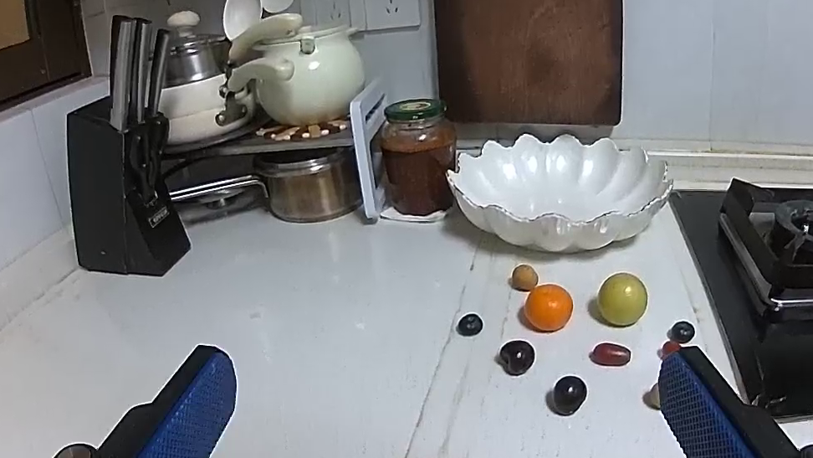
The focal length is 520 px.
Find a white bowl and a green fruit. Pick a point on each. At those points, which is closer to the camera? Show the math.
White bowl: pixel (561, 195), depth ≈ 71.9 cm
Green fruit: pixel (621, 301), depth ≈ 44.0 cm
Comparison: 44.0 < 71.9
Closer: green fruit
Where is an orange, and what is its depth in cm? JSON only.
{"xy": [547, 308], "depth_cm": 44.9}
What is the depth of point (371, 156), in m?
0.676
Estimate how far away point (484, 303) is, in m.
0.511
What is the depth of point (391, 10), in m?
0.741
